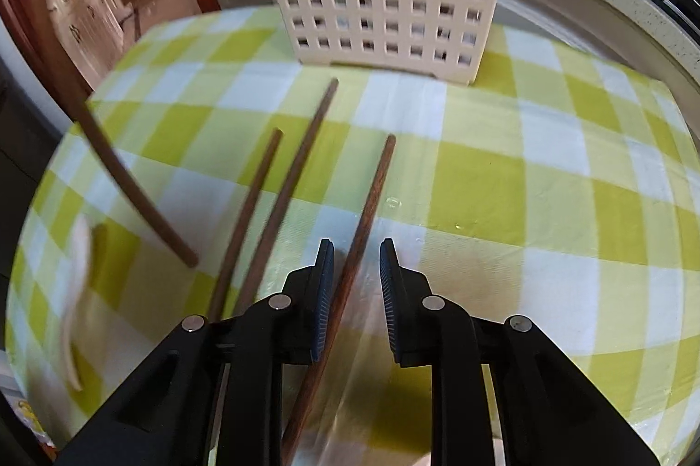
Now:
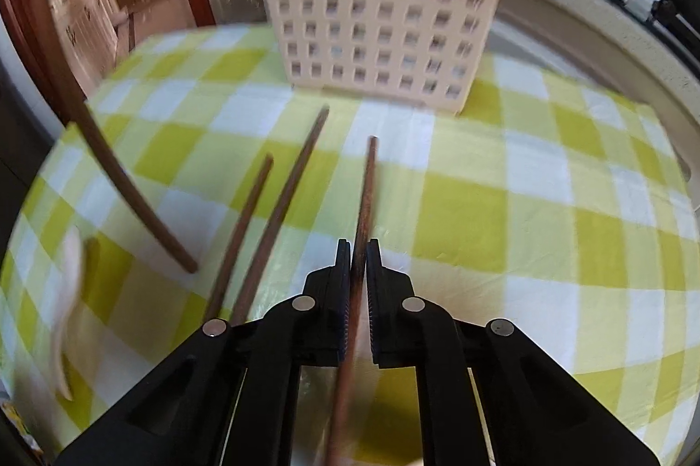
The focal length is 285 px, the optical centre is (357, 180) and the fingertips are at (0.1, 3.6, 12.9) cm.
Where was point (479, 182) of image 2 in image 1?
[494, 152]
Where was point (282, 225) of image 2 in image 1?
[292, 198]
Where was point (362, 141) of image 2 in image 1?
[373, 112]
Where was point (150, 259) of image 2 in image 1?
[158, 240]
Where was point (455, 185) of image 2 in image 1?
[469, 154]
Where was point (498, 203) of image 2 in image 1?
[514, 173]
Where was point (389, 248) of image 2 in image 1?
[403, 220]
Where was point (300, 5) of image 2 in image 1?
out of view
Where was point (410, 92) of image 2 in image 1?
[420, 62]
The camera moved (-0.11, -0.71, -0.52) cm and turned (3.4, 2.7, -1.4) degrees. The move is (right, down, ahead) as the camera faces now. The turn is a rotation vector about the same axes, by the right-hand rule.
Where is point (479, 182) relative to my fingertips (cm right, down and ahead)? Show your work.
In image 1: (494, 152)
Lens distortion: too large to triangulate
Depth ≈ 16.9 cm
Right of the camera ≈ 7.7 cm
Down from the camera ≈ 0.1 cm
Offset = (right, down, depth) − fingertips = (7.7, 0.1, 16.9) − (0.1, 3.6, 12.9) = (7.6, -3.5, 4.0) cm
Would the fingertips close on that exact spot? no
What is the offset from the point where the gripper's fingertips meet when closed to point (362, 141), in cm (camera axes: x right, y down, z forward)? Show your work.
In image 1: (373, 112)
Lens distortion: too large to triangulate
Depth ≈ 18.9 cm
Right of the camera = (x − centre x) × depth / focal length = (362 − 357) × 18.9 / 285 = 0.3 cm
Down from the camera = (y − centre y) × depth / focal length = (141 − 180) × 18.9 / 285 = -2.6 cm
Offset = (right, down, depth) − fingertips = (0.3, -2.6, 18.9) − (0.1, 3.6, 12.9) = (0.2, -6.2, 6.0) cm
Would the fingertips close on that exact spot? no
